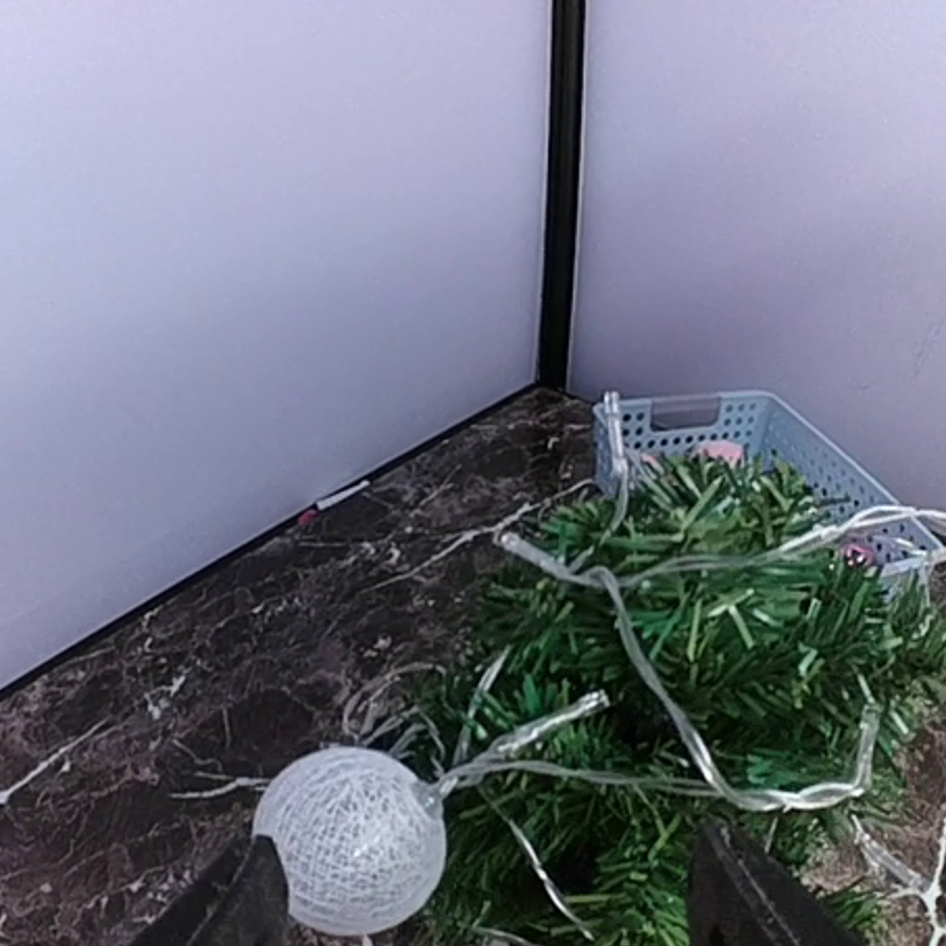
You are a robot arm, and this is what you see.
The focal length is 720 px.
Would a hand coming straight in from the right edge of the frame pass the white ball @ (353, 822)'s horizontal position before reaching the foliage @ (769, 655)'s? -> No.
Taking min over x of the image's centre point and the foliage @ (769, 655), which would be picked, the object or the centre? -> The centre.
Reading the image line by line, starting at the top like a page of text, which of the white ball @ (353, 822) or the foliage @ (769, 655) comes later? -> The white ball.
